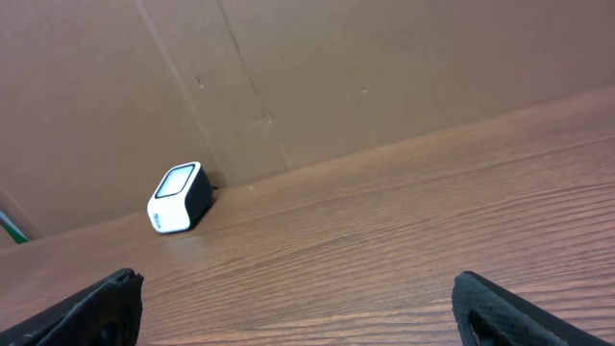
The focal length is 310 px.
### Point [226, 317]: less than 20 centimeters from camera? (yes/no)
no

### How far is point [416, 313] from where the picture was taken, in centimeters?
Maybe 27.7 centimeters.

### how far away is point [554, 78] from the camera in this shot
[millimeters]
Estimated at 525 millimeters.

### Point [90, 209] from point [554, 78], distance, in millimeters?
Straight line: 1058 millimeters.

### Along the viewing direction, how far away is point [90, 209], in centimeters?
Depth: 81.0 centimeters.

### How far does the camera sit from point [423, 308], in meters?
About 0.280 meters from the camera.

